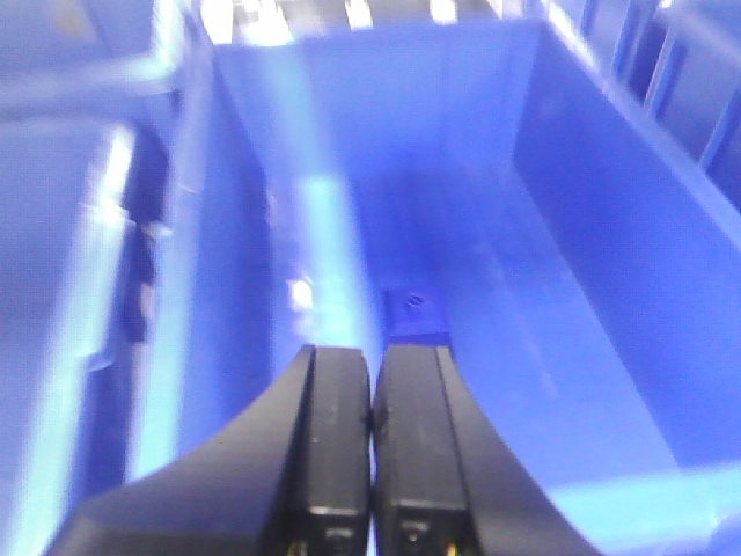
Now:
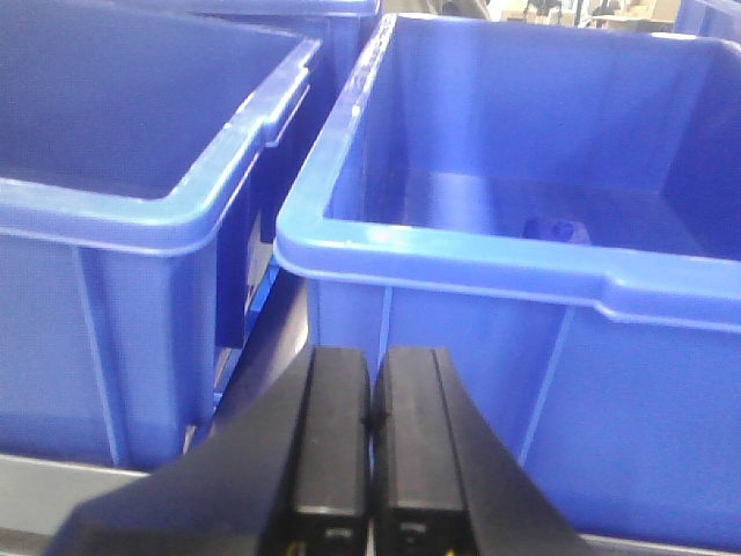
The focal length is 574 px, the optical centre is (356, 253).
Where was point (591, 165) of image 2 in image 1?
[444, 147]
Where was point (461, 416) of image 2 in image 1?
on the gripper
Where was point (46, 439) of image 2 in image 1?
out of view
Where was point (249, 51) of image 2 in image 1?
[52, 147]
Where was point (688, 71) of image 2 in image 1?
[519, 47]
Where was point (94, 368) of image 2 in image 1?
out of view
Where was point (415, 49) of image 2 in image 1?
[240, 74]
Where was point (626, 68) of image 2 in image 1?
[460, 55]
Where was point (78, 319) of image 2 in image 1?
out of view
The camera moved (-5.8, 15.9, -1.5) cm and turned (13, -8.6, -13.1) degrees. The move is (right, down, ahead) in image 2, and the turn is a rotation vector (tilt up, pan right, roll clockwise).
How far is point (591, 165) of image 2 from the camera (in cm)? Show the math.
In image 1: (444, 147)
Lens distortion: small
Without the rotation = (444, 147) rotated by (-13, 8.6, 13.1) degrees = (541, 309)
Shift in y = 309 − 165 = 144 px
Pixels from centre = 309 − 253 = 56 px
Depth = (focal length × move down − pixels from centre × move ahead) / shift = (574 × 15.9 − 56 × (-1.5)) / 144 = (9126.6 − (-84)) / 144 = 9210.6 / 144 = 64.0 cm
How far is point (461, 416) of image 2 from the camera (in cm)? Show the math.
In image 1: it moves with the camera, so can't triangulate
Estimated depth ≈ 9.4 cm
